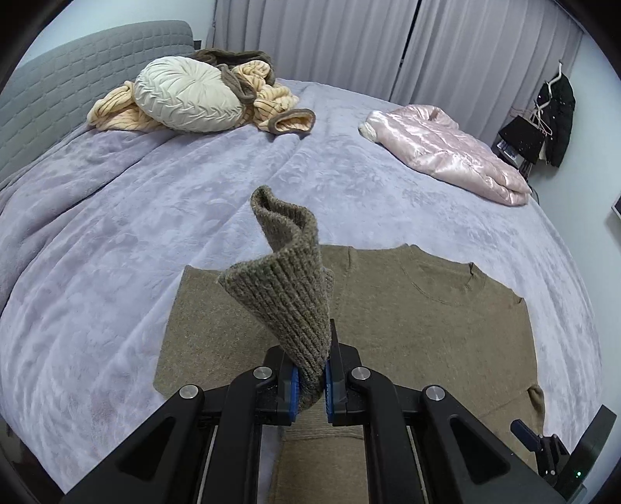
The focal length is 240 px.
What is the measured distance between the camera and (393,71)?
3.706 feet

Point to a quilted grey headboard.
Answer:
(58, 88)

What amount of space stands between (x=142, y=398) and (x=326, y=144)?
2.030ft

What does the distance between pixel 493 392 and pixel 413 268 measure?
0.218 m

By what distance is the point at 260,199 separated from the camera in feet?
0.302

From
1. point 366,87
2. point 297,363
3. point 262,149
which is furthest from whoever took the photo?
point 366,87

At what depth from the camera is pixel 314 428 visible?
0.612 ft

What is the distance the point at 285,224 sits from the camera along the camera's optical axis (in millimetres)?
83

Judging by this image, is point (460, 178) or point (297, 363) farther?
point (460, 178)

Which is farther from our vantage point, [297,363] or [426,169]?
[426,169]

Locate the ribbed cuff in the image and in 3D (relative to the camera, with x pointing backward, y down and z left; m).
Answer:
(287, 309), at (-0.075, 0.014, 0.008)

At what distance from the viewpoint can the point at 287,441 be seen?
0.580 feet

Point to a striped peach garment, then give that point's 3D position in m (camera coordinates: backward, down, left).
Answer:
(272, 100), at (-0.536, -0.447, 0.110)

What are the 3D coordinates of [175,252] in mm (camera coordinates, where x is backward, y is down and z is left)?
(-289, -17, 187)

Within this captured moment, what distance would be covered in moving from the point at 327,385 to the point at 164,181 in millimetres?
474

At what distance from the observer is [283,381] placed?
2.93 inches

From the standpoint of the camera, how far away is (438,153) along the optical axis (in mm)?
545

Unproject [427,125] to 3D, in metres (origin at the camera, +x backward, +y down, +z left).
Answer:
(-0.753, -0.554, -0.451)

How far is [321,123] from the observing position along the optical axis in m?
0.661

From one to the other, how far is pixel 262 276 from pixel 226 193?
0.367m
